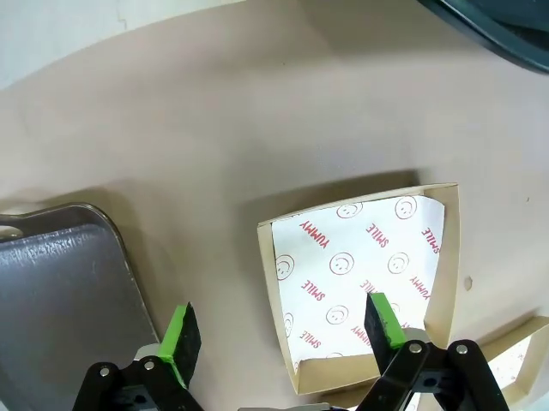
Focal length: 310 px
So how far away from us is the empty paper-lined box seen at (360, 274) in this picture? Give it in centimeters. 21.8 cm
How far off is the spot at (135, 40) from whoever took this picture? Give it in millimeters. 169 mm
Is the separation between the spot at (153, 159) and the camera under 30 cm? Yes
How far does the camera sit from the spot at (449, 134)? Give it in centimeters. 19.6 cm
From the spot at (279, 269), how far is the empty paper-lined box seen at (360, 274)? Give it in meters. 0.060 m
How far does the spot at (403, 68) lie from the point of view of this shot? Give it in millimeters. 184 mm
